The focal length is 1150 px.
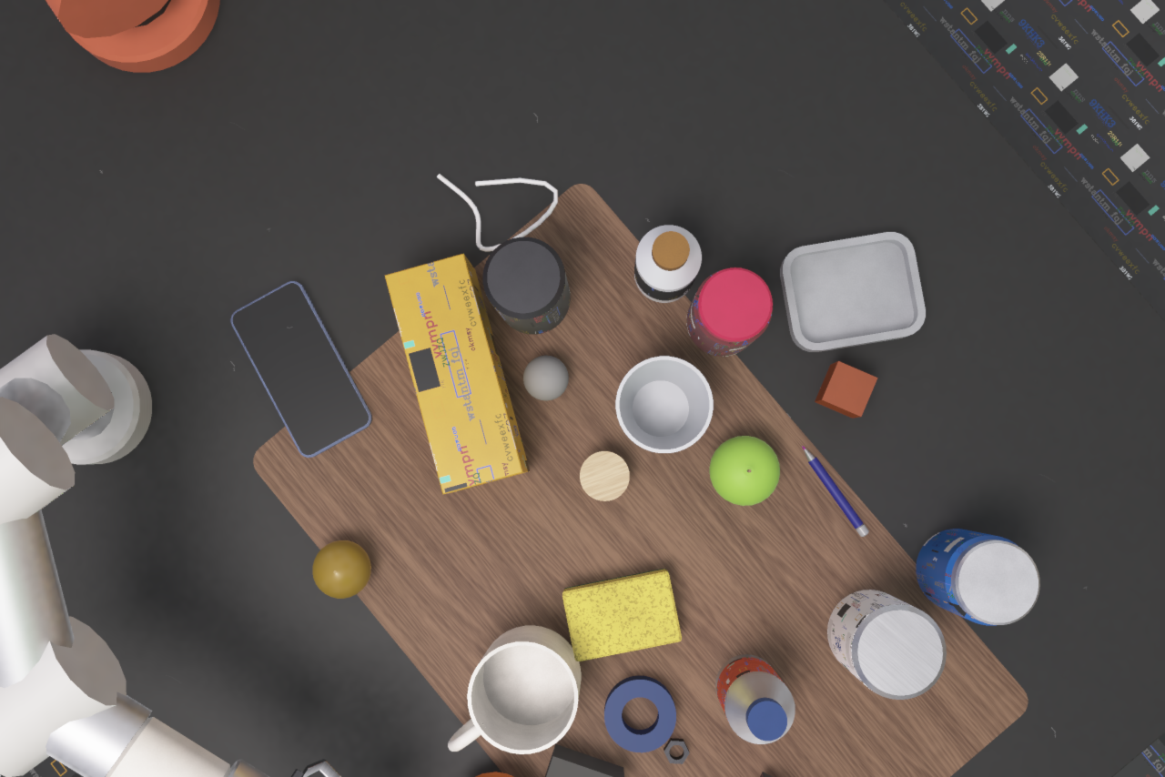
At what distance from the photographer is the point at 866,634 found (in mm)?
901

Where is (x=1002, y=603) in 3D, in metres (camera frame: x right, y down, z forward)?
(0.326, 0.167, 0.895)

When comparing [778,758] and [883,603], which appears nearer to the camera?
[883,603]

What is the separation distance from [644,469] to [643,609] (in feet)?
0.405

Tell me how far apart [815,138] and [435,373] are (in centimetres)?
40.3

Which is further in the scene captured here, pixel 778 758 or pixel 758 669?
pixel 778 758

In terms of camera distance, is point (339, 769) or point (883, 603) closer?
point (883, 603)

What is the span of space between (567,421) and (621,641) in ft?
0.647

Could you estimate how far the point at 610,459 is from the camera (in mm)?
992

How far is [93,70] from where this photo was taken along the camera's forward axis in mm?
1058

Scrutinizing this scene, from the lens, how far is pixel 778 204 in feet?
3.394

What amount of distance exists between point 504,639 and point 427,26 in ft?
1.815

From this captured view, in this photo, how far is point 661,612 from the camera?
0.983 meters

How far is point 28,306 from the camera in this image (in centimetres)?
104.6

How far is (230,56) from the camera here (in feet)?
3.464

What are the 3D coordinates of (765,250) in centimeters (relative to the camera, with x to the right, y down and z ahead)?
(16.4, -12.4, 103.2)

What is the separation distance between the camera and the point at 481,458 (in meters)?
0.944

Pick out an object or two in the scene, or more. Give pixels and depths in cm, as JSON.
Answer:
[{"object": "jar", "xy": [729, 311], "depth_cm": 91.1}, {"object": "phone", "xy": [301, 369], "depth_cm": 102.7}]
